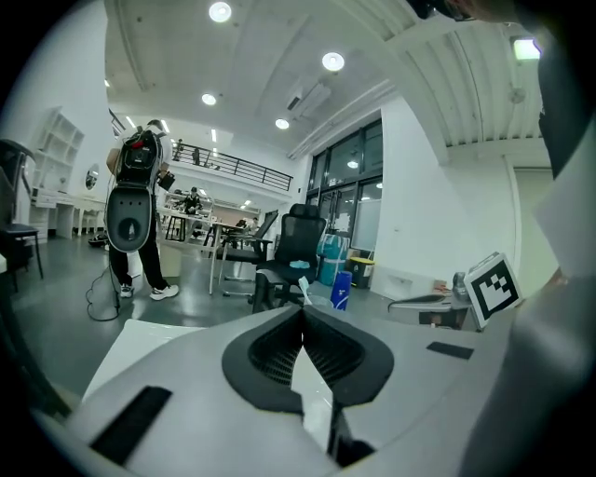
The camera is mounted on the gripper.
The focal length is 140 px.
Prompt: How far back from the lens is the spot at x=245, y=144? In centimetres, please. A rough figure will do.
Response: 498

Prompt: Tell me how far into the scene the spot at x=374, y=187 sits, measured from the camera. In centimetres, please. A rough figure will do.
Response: 312

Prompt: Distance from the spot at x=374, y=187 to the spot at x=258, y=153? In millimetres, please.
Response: 4800

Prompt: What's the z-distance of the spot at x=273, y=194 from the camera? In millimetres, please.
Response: 5658

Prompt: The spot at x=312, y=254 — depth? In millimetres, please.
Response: 1447

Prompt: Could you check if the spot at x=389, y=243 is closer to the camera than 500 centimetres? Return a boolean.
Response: true

